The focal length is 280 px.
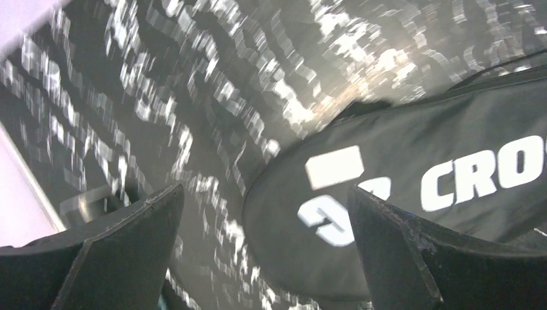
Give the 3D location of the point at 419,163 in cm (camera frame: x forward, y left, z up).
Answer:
(32.5, -17.7, -0.6)

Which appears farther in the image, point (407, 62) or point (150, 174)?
point (150, 174)

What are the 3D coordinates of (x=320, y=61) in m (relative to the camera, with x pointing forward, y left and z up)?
(0.356, -0.067, 0.124)

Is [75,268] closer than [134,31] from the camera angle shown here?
Yes

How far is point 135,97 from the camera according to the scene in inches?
15.56

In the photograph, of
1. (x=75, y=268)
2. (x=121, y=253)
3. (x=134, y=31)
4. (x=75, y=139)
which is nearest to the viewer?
(x=75, y=268)

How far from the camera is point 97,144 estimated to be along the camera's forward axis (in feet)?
1.347

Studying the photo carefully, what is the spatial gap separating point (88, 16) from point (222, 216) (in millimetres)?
342

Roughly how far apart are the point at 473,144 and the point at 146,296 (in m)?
0.355

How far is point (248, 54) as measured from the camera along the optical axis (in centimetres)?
36.8

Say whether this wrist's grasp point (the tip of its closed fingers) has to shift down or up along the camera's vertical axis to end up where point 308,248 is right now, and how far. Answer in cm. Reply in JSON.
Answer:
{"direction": "down", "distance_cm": 9.8}

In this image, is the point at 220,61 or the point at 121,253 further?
the point at 220,61

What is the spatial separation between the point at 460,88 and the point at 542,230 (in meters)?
0.201

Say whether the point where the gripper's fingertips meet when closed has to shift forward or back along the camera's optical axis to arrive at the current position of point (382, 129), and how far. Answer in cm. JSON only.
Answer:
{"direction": "forward", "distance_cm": 17.3}

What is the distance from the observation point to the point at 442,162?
1.055 feet

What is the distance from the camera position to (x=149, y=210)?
10.7 cm

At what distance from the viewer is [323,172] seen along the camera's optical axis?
33.8 centimetres

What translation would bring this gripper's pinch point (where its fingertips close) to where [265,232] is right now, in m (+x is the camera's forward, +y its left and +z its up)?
(0.211, 0.001, -0.078)

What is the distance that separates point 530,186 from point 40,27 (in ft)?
2.233

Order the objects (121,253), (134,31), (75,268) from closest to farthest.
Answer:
(75,268), (121,253), (134,31)

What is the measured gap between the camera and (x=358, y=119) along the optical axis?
0.329m

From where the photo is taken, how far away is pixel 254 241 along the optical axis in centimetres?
36.5

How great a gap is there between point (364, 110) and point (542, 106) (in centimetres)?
18.5

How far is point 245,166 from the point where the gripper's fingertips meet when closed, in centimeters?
23.5

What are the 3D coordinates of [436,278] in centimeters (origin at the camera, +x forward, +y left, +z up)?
(7.1, -4.3, -3.1)

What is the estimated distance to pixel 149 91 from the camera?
15.41 inches
